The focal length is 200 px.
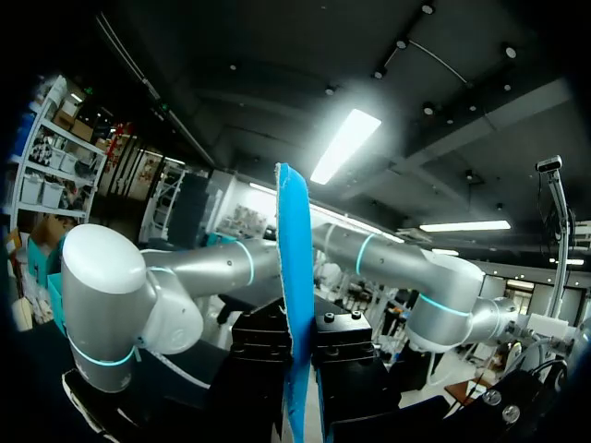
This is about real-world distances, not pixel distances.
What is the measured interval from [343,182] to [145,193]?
392.0 cm

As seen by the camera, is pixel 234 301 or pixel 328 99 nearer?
pixel 234 301

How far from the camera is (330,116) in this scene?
2288mm

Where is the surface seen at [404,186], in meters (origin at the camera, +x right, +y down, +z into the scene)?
(1.831, -0.691, 3.024)

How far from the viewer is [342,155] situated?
2.16m

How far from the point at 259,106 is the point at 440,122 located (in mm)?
2430

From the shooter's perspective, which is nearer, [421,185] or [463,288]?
[463,288]

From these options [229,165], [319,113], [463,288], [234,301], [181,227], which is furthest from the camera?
[229,165]

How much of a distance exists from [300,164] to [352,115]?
242.7 cm

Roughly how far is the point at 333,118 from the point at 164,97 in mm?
2574

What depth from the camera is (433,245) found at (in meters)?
4.30

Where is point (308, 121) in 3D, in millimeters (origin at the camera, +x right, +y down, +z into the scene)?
(124, -1511, 2523)

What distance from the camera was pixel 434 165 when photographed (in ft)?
7.31

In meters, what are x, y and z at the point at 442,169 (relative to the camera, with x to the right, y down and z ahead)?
(2.103, -0.842, 2.230)

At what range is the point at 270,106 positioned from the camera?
242.6cm

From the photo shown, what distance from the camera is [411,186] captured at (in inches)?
115.08

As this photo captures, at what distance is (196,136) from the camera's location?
3039 mm

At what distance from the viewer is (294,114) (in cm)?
248.0

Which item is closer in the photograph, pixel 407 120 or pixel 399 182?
pixel 407 120

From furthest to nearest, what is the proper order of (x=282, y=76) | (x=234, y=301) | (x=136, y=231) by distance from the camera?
(x=136, y=231)
(x=282, y=76)
(x=234, y=301)

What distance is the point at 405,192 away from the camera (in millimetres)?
3171

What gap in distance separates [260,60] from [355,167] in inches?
88.61

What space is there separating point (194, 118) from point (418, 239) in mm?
5566
